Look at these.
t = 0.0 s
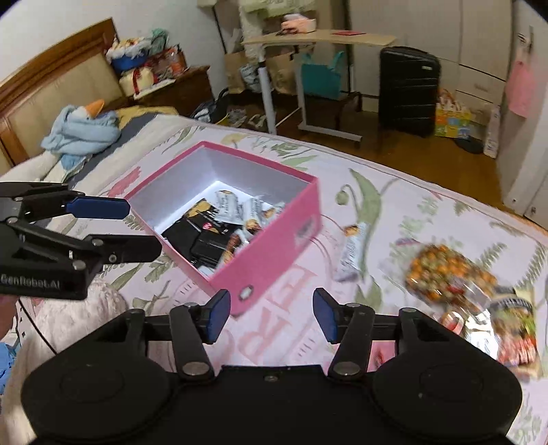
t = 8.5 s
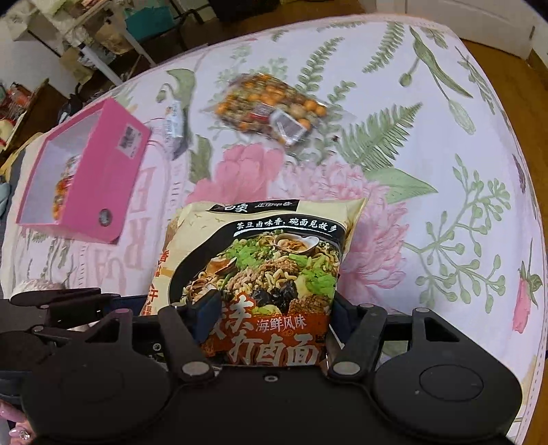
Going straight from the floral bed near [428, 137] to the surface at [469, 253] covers 13.7 cm.
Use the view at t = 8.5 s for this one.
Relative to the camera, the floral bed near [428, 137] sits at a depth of 23.3 cm.
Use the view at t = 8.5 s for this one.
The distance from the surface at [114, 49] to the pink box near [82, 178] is 154.5 cm.
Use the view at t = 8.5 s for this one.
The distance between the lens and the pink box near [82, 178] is 26.1 cm.
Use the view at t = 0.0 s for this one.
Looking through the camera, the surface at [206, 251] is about 40.5 cm away.
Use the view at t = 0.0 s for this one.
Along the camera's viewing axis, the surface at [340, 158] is 54.8 cm out.
